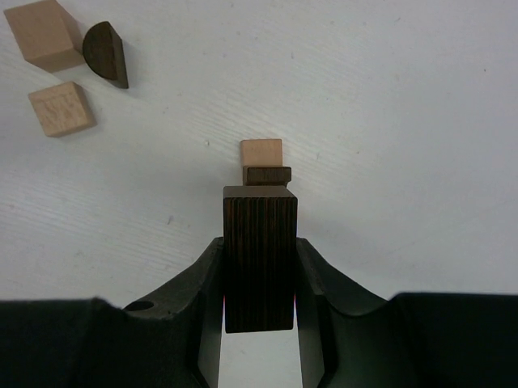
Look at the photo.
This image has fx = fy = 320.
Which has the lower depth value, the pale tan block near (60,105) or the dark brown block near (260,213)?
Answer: the dark brown block
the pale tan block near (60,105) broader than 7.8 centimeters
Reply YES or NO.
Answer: NO
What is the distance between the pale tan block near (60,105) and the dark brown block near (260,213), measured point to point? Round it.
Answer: 17 centimeters
